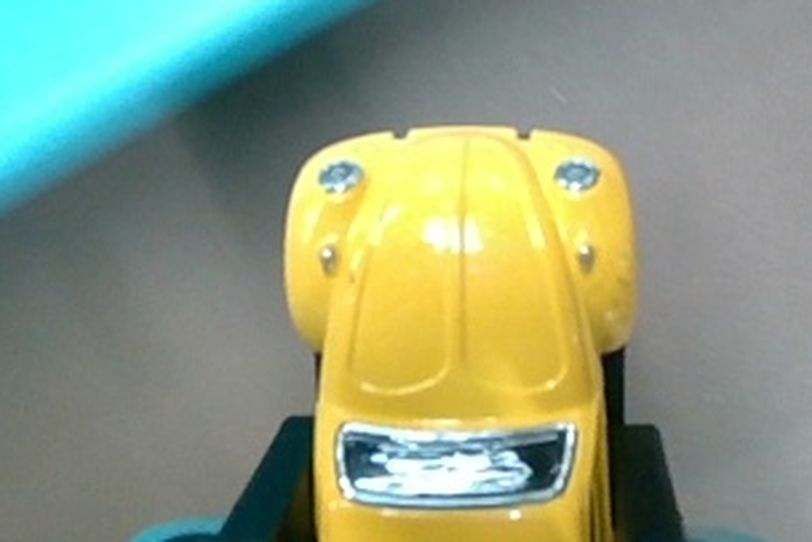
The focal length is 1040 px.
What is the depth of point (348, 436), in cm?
13.3
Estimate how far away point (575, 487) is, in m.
0.131
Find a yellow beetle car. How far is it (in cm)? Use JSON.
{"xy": [458, 260], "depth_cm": 13.6}
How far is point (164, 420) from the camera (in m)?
0.289
